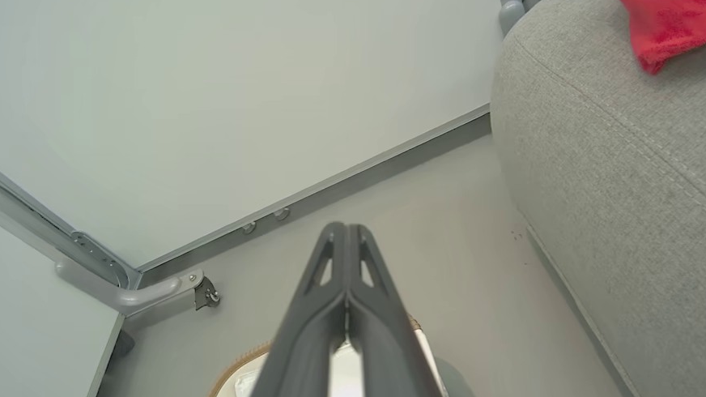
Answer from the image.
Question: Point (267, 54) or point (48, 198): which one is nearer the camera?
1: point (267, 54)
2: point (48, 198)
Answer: 1

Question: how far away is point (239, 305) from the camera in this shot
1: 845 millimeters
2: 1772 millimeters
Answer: 1

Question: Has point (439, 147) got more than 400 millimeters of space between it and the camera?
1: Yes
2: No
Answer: 1

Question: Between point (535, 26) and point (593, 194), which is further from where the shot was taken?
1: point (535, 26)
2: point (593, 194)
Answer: 1

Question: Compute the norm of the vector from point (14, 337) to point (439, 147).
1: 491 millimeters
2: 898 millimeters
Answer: 2

